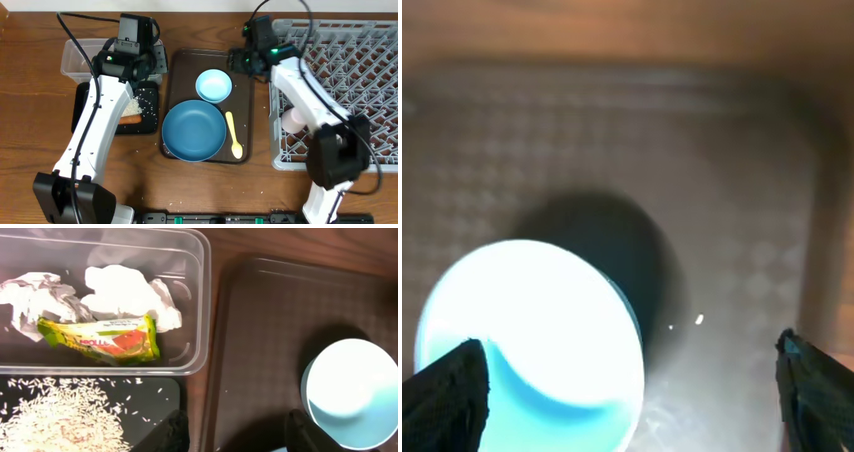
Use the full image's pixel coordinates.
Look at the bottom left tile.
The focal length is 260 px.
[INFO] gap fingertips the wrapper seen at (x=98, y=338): 0.217 m
